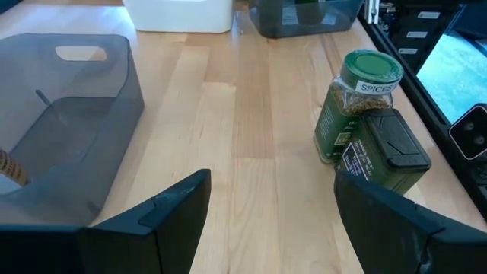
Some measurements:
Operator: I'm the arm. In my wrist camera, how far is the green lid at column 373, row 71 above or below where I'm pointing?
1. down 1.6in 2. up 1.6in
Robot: 2
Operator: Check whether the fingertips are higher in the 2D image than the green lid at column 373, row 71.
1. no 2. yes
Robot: 1
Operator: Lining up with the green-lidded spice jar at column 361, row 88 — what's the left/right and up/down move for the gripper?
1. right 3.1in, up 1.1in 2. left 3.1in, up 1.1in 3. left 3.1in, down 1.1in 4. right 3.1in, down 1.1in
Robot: 1
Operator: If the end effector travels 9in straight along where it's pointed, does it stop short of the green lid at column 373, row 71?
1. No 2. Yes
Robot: 1
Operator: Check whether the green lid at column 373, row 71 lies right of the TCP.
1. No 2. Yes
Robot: 2
